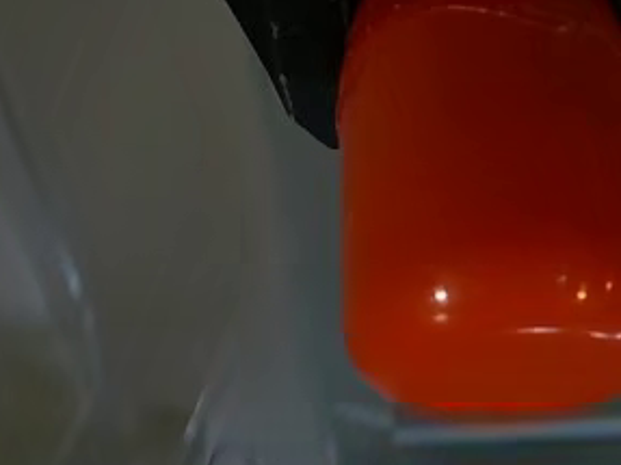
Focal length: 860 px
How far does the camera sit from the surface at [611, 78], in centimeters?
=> 6.4
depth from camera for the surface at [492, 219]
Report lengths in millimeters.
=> 59
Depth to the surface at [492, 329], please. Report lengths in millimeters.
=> 60
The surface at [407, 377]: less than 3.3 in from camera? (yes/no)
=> Yes
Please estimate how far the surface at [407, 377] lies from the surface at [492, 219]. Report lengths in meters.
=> 0.015
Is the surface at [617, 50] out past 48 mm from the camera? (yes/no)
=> Yes
